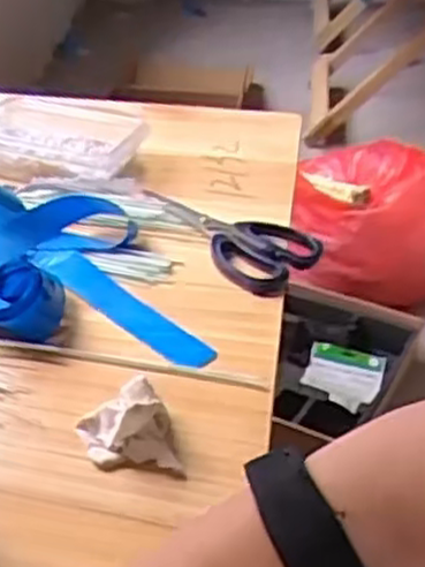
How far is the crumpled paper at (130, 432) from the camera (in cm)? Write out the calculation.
Edge pixels: (75, 426), (172, 426)
Real size ≈ 6.6 cm
Size in the image = 172 - 75 = 97 px
Focal length ≈ 850 px
Distance from the camera = focal length · real size / size in the image = 850 · 6.6 / 97 = 57.8 cm
